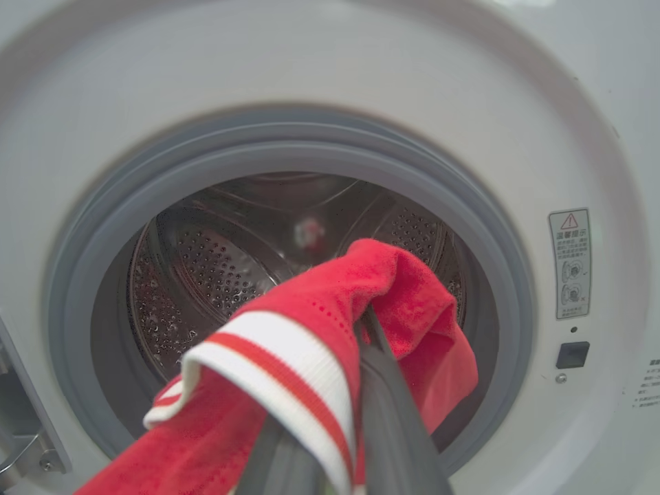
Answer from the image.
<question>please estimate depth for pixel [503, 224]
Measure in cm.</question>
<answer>19.8 cm</answer>
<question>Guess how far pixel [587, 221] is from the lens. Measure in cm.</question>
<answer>20.1 cm</answer>
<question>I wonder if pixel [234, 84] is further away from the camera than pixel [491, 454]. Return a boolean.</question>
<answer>false</answer>
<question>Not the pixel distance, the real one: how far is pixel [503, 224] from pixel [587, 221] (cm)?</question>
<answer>5.5 cm</answer>
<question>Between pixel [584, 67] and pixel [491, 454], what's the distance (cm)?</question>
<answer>28.8 cm</answer>
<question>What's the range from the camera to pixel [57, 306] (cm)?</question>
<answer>20.7 cm</answer>
